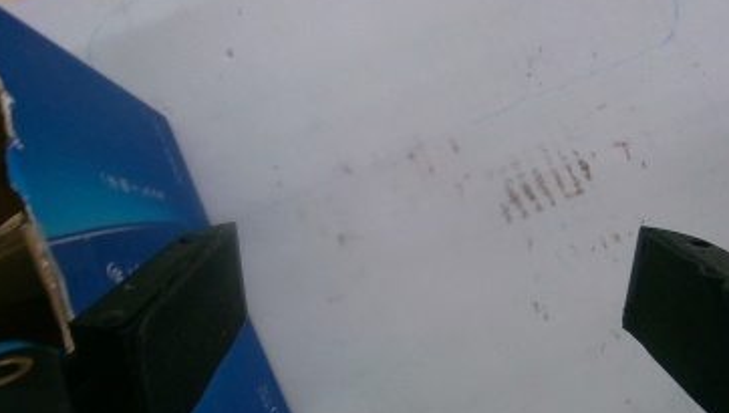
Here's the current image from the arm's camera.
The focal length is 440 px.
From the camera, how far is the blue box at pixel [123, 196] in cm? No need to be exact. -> about 21 centimeters
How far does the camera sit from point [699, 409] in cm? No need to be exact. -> about 29 centimeters
